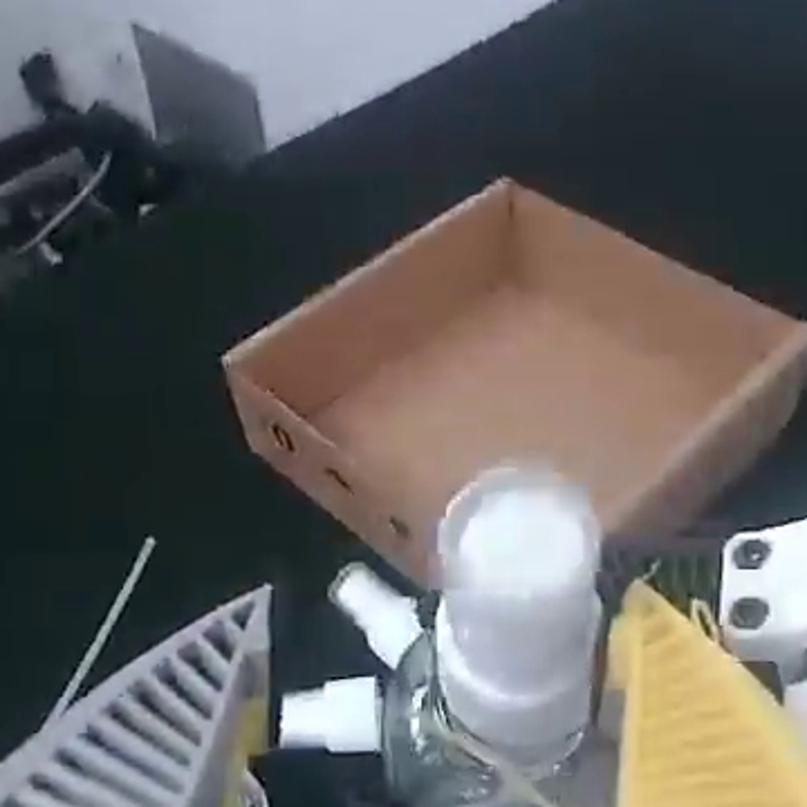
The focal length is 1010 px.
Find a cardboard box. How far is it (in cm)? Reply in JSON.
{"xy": [516, 332], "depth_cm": 46.2}
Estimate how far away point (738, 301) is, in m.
0.40
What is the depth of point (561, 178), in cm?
54.7
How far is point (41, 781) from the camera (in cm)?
9.2
